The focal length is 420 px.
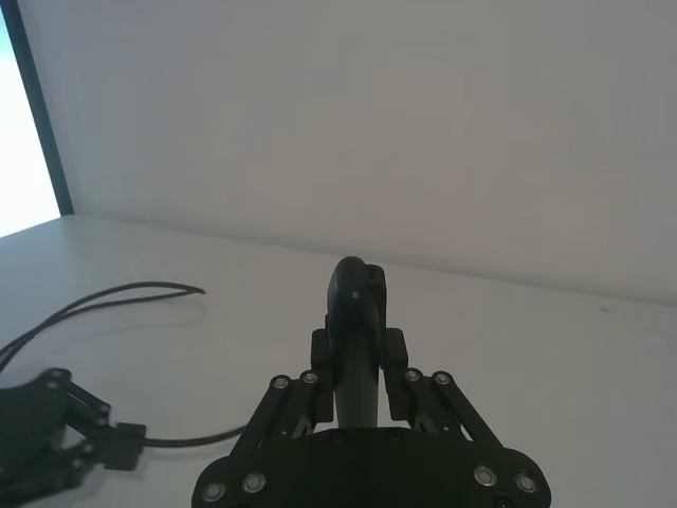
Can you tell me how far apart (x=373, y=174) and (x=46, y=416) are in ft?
1.623

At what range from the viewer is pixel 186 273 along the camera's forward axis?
1.966 feet

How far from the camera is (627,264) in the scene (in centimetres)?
57.2

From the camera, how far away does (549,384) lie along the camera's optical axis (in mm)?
417

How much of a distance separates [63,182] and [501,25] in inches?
34.22

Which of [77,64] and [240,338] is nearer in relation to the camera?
[240,338]

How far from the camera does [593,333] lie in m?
0.498

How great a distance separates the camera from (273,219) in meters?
0.734

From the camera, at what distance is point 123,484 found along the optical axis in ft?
0.987

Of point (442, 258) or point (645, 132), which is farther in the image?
point (442, 258)

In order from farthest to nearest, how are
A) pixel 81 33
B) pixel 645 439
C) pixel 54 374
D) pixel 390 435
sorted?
1. pixel 81 33
2. pixel 645 439
3. pixel 54 374
4. pixel 390 435

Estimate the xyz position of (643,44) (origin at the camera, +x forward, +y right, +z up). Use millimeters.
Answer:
(466, 343, 237)

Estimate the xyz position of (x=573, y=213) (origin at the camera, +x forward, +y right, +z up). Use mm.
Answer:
(567, 320, 56)

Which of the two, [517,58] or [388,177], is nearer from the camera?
[517,58]

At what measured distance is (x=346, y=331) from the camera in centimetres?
15.0

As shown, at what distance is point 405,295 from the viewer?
1.852ft

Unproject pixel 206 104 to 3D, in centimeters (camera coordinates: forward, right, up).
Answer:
(67.7, -21.9, 24.5)

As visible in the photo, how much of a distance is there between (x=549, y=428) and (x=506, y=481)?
1.060 ft

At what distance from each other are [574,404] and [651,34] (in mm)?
414

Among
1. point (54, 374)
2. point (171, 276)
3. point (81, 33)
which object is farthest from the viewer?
point (81, 33)

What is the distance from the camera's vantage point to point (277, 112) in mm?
643

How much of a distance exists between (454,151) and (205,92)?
0.404 metres

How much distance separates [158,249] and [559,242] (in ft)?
2.001
